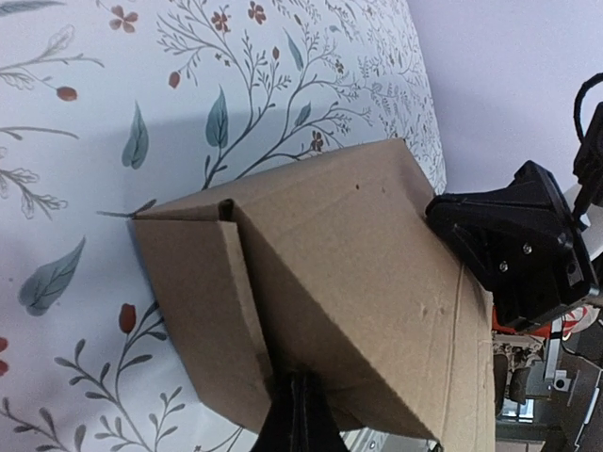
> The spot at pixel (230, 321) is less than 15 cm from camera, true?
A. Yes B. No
A
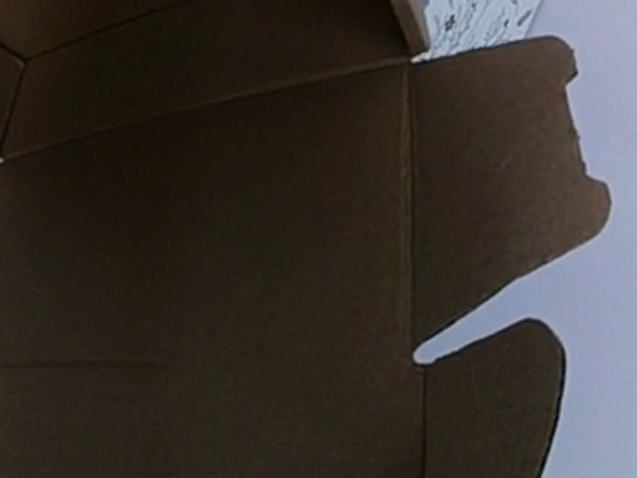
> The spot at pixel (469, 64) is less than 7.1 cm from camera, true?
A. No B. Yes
A
